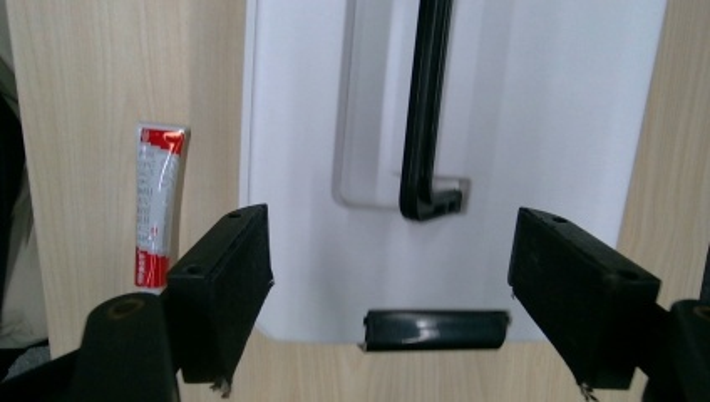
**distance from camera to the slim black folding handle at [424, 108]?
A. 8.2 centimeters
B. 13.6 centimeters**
B.

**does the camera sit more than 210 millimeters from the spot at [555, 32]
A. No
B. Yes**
A.

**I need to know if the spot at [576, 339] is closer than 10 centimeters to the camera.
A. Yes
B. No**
A.

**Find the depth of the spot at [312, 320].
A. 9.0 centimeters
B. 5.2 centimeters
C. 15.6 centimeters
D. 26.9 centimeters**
C.

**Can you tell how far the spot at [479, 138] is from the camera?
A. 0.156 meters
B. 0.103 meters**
A.

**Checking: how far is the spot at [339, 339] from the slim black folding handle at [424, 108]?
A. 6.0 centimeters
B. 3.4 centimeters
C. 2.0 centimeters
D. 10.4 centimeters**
D.

